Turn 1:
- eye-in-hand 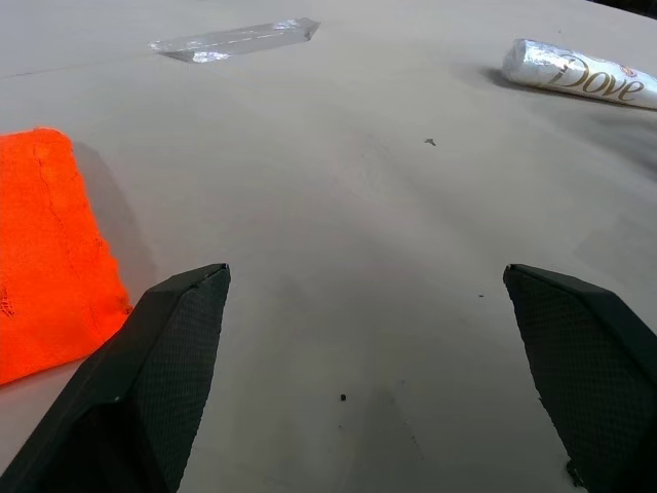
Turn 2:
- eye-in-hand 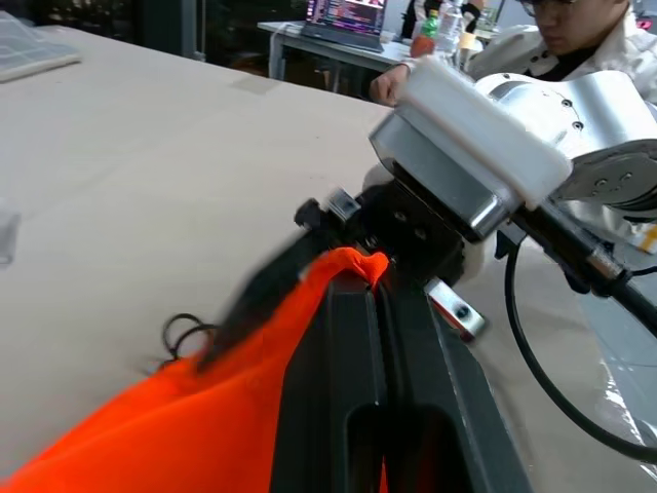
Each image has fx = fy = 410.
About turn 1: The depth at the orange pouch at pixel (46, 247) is fourteen centimetres.
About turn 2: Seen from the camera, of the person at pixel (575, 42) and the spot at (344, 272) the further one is the person at pixel (575, 42).
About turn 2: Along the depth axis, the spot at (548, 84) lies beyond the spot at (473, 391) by twelve centimetres.
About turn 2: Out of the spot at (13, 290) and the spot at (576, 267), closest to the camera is the spot at (576, 267).
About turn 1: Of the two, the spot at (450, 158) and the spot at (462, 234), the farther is the spot at (450, 158).
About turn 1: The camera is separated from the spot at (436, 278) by sixteen centimetres.
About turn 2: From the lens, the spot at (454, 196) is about eleven centimetres away.
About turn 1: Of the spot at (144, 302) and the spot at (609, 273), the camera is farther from the spot at (609, 273).
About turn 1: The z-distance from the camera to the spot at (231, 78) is twenty-seven centimetres.
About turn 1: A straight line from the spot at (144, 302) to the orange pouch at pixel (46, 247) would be nine centimetres long.
